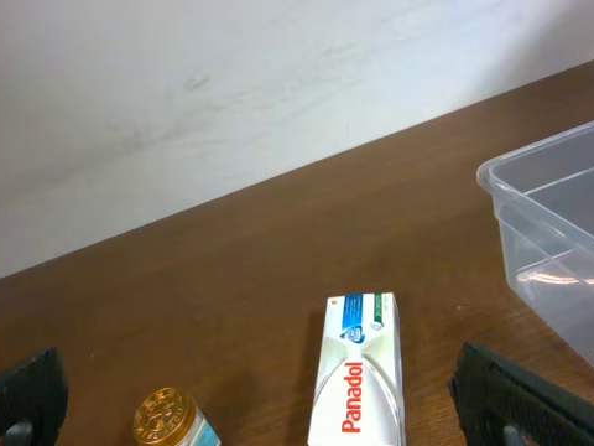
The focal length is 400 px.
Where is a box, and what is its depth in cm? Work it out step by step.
Location: (357, 408)
Opposite edges: (318, 369), (400, 369)
Size in pixels = 400 - 318 = 82 px
Real size ~ 5.1 cm
Depth = focal length * real size / size in pixels = 400 * 5.1 / 82 = 24.9 cm
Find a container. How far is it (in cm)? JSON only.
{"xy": [572, 186], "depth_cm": 28.0}
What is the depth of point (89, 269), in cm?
57.6
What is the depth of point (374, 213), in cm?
44.8
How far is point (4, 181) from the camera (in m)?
0.596
